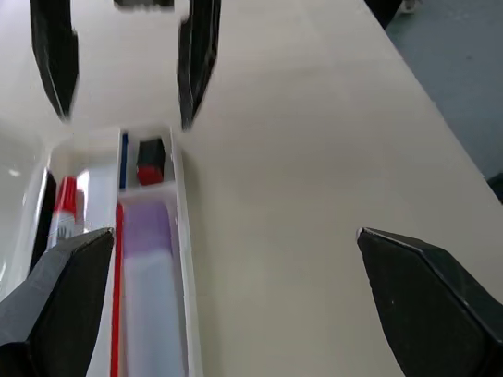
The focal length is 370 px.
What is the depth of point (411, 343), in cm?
7.9
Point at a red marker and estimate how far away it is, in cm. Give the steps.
Location: (62, 230)
Opposite edges: (53, 211), (75, 215)
Size in pixels = sqrt((75 - 53)^2 + (215 - 211)^2) = 22 px
True size: about 1.3 cm
Depth = focal length * true size / size in pixels = 370 * 1.3 / 22 = 21.9 cm
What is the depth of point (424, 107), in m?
0.25
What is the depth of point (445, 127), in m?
0.23
